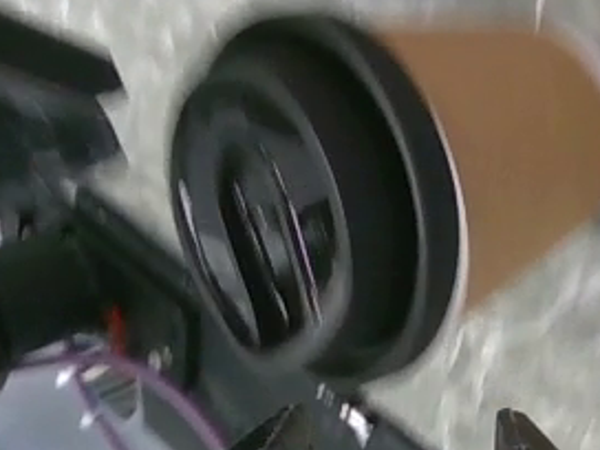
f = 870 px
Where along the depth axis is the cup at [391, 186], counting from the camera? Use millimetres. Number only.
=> 167
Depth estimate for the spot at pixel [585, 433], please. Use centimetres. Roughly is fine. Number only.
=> 28
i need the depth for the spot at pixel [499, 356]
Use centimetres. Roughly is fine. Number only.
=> 30
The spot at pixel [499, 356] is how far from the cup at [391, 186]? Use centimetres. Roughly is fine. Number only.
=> 15
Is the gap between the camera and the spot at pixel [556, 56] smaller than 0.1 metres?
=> Nope.
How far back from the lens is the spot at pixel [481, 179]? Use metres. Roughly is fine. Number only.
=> 0.17
